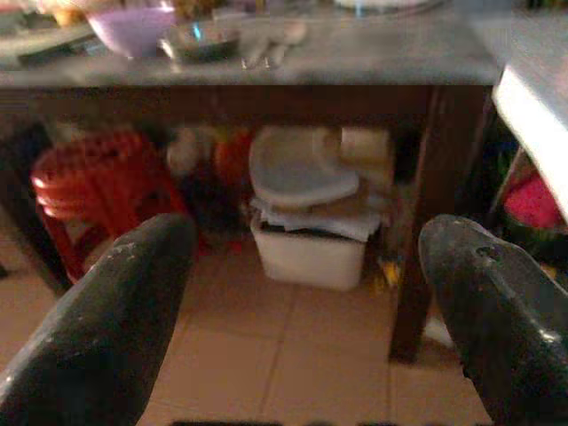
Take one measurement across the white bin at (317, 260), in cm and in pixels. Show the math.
Physical span: about 28.3 cm
Endpoints: (257, 245), (361, 271)
Apparent span = sqrt((361 - 257)^2 + (271 - 245)^2) = 107 px
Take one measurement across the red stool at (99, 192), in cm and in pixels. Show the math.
Physical span: about 31.2 cm
Endpoints: (45, 226), (157, 157)
Apparent span = sqrt((157 - 45)^2 + (226 - 157)^2) = 132 px
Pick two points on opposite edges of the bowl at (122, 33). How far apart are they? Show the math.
Physical span: about 10.6 cm
Endpoints: (98, 36), (166, 30)
Apparent span = sqrt((166 - 98)^2 + (36 - 30)^2) = 68 px
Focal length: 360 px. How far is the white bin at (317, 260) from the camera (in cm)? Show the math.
Depth = focal length * physical span / apparent span = 360 * 28.3 / 107 = 95.2 cm
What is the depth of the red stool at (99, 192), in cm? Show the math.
Depth = focal length * physical span / apparent span = 360 * 31.2 / 132 = 85.1 cm
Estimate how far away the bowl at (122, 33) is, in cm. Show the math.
Depth = focal length * physical span / apparent span = 360 * 10.6 / 68 = 56.1 cm
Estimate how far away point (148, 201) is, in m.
1.02
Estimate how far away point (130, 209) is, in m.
0.83
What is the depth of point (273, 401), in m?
0.81
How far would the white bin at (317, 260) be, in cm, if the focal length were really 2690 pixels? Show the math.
Depth = focal length * physical span / apparent span = 2690 * 28.3 / 107 = 711.5 cm
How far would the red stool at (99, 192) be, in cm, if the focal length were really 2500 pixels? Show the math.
Depth = focal length * physical span / apparent span = 2500 * 31.2 / 132 = 590.9 cm
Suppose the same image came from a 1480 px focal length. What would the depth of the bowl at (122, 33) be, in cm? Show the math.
Depth = focal length * physical span / apparent span = 1480 * 10.6 / 68 = 230.7 cm
